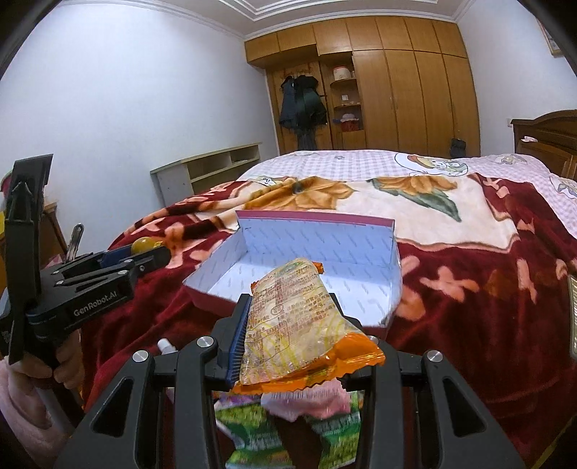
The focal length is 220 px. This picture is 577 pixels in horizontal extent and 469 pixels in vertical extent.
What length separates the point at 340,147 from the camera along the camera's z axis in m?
2.980

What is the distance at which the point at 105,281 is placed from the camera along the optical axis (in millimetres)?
100

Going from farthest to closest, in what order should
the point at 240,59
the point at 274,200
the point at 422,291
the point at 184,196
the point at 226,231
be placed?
the point at 240,59 → the point at 184,196 → the point at 274,200 → the point at 226,231 → the point at 422,291

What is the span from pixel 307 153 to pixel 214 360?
1.501 m

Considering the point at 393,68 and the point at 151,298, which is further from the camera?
the point at 393,68

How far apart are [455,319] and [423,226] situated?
28.3 cm

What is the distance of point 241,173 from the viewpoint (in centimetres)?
202.2

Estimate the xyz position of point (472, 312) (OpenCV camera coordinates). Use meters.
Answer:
(0.232, 0.089, 0.198)

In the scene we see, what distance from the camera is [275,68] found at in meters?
2.751

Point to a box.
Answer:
(317, 249)

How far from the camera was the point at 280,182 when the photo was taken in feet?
2.738

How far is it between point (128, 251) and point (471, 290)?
422 millimetres

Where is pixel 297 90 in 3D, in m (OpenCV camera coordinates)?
(0.118, -2.220, 2.702)

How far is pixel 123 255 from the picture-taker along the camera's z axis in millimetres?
171

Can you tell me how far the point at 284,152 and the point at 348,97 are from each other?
4.580ft

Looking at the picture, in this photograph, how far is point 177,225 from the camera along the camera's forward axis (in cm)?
50.7

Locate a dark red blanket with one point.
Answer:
[487, 289]

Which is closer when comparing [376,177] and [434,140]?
[376,177]

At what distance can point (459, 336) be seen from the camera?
0.585ft

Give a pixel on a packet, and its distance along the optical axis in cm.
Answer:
(289,325), 8.2 cm
